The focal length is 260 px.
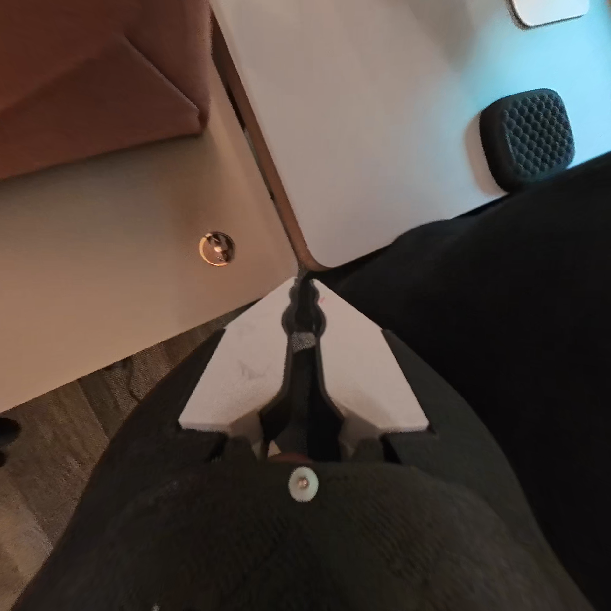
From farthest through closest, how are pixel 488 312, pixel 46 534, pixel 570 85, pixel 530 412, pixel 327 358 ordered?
pixel 46 534, pixel 570 85, pixel 488 312, pixel 530 412, pixel 327 358

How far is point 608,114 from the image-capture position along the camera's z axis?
1.548ft

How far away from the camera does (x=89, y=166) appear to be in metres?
0.227

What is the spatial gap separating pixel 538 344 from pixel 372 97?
0.306 meters

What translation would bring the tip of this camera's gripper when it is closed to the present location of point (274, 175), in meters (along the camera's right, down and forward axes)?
(-0.031, -0.115, 0.104)

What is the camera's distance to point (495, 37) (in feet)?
1.201

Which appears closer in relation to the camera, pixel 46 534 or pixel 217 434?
pixel 217 434

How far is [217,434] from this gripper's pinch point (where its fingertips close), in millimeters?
103

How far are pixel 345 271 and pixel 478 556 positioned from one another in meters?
0.270

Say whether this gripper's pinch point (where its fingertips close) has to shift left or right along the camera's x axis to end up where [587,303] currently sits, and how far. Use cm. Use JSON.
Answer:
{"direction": "right", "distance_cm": 12.3}

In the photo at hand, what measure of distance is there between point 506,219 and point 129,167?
1.006 feet

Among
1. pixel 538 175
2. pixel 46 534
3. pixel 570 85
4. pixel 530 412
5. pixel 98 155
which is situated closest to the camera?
pixel 530 412

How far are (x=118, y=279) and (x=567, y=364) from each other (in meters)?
0.313

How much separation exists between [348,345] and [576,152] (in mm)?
620

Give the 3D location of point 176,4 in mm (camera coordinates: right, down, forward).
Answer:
(-69, -160, 136)

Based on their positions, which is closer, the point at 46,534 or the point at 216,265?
the point at 216,265

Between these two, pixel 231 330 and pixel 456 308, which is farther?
pixel 456 308

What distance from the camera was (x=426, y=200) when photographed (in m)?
0.315

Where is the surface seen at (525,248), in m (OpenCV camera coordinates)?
(0.119, -0.031, 0.138)

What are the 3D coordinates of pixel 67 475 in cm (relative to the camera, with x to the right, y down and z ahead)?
(-74.9, 53.7, 80.8)

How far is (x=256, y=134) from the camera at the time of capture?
10.00 inches

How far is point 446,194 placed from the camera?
327 millimetres

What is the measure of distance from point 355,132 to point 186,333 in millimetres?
868

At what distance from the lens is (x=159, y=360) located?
2.954ft

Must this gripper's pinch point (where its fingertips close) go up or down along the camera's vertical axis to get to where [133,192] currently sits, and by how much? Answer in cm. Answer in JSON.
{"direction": "up", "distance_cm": 9.0}

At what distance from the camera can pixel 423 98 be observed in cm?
31.5

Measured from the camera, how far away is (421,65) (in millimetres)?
316
